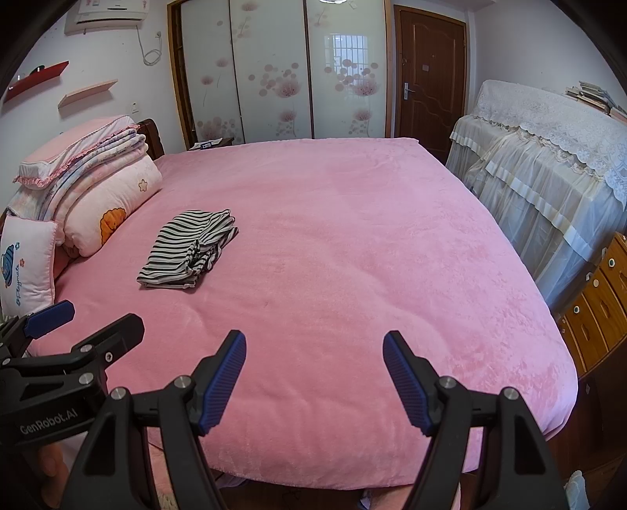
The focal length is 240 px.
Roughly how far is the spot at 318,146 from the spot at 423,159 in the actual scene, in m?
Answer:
~0.636 metres
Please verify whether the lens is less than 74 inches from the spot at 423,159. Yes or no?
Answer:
yes
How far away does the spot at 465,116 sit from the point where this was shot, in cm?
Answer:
~142.5 centimetres
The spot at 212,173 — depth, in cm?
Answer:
~115.2 centimetres
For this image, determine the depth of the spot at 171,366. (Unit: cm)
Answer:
~34.5 centimetres
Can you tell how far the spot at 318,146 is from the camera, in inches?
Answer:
~52.5 inches
